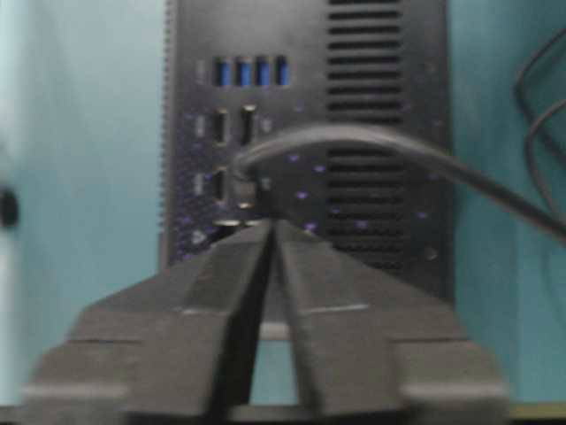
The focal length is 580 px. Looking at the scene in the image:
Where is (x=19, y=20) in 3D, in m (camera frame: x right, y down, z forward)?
(-0.208, -0.178, 0.485)

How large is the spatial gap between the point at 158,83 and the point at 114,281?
165mm

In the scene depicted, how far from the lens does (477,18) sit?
424mm

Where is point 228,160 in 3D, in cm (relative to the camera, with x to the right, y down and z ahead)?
(-1.5, -2.9, 24.4)

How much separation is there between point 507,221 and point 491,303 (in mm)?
61

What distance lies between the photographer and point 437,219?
22.9 centimetres

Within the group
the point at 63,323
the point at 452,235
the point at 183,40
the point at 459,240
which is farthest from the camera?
the point at 63,323

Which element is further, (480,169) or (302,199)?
(480,169)

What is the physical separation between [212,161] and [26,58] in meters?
0.32

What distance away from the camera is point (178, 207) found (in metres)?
0.24

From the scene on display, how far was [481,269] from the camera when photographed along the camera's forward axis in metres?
0.41

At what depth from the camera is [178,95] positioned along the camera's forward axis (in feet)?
0.82

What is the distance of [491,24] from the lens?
0.42m

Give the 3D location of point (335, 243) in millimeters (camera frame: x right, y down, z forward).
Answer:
(30, 6, 234)

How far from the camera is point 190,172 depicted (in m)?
0.25

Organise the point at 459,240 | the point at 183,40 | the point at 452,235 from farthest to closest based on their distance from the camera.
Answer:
the point at 459,240 > the point at 183,40 > the point at 452,235

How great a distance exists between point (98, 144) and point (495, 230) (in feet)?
1.05

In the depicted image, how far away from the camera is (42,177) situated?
471 mm

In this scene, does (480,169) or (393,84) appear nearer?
(393,84)

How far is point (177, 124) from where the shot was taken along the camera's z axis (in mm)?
248

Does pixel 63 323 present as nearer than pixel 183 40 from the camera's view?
No
